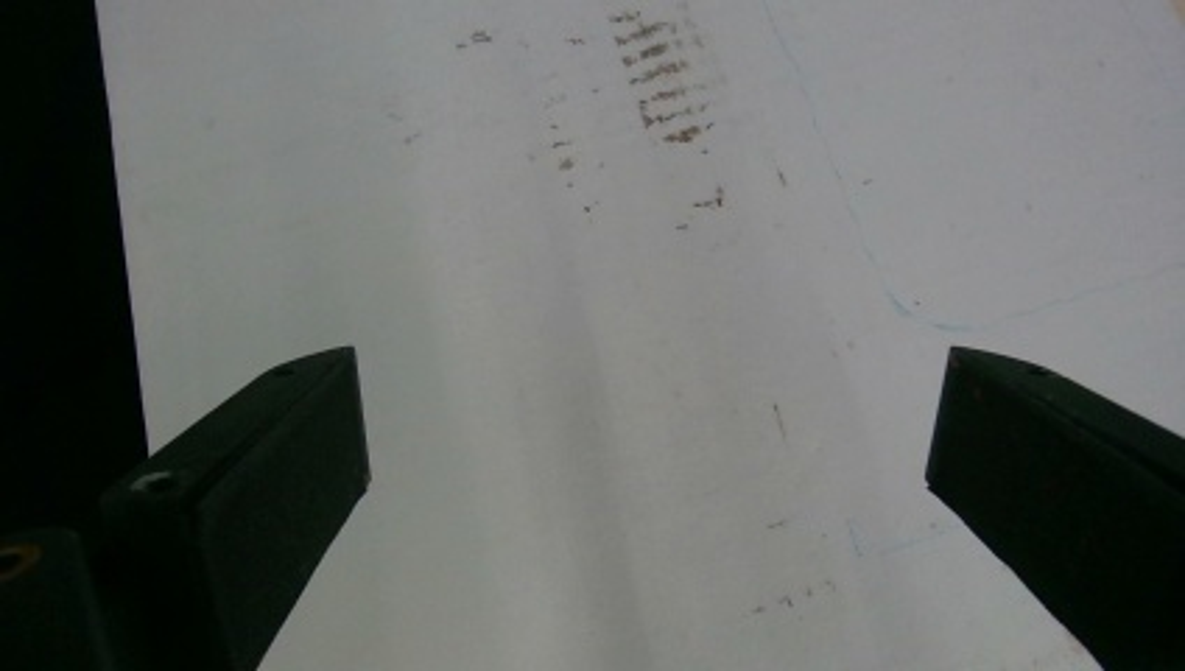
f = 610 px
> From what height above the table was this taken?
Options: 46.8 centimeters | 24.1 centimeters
24.1 centimeters
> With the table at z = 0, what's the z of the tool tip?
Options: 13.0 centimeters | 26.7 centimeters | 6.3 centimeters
13.0 centimeters
